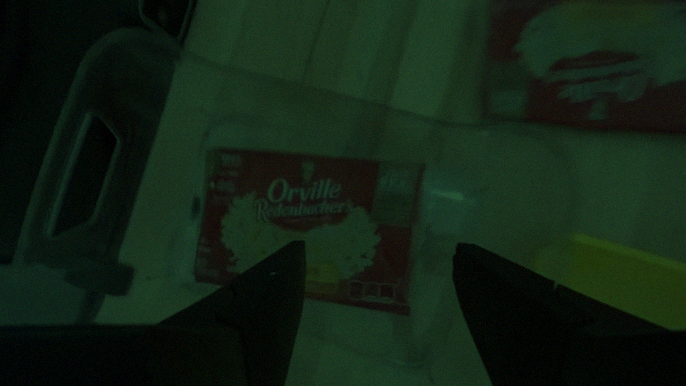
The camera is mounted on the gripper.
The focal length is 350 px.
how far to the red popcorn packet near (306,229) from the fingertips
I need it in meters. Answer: Around 0.139 m.
